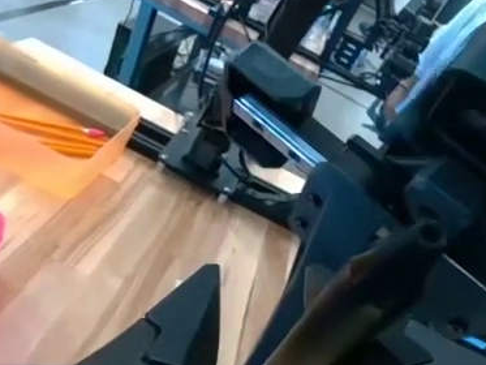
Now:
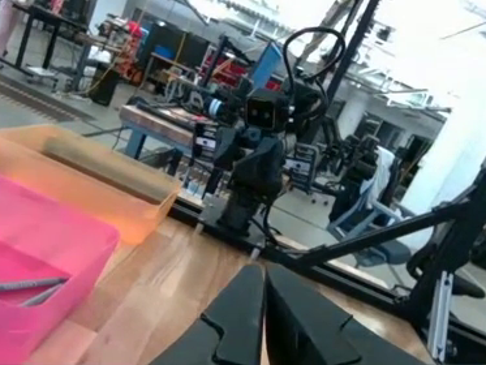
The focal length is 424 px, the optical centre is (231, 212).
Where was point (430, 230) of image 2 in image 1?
hidden
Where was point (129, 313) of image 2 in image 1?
[23, 309]
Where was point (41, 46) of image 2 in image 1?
out of view
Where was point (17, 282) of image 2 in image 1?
out of view
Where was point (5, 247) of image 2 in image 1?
out of view
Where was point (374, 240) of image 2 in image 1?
hidden
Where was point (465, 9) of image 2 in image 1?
out of view
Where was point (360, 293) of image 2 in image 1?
hidden
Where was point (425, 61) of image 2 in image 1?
out of view
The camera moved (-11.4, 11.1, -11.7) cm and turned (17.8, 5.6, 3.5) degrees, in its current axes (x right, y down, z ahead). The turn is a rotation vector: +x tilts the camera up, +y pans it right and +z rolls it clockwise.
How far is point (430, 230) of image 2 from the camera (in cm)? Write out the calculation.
In image 1: hidden, so can't triangulate
Depth by eye ≈ 75.7 cm
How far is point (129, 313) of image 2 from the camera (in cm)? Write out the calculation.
In image 1: (23, 309)
Lens distortion: small
Without the rotation = (23, 309) rotated by (-17.8, -5.6, -3.5) degrees = (-55, 493)
Disparity in x = -55 − 129 = -184 px
Pixels from centre = -55 − 231 = -286 px
Depth = (focal length × move right − pixels from centre × move ahead) / disparity = (424 × (-11.4) − (-286) × (-11.7)) / (-184) = (-4833.6 − 3346.2) / (-184) = -8179.8 / (-184) = 44.5 cm
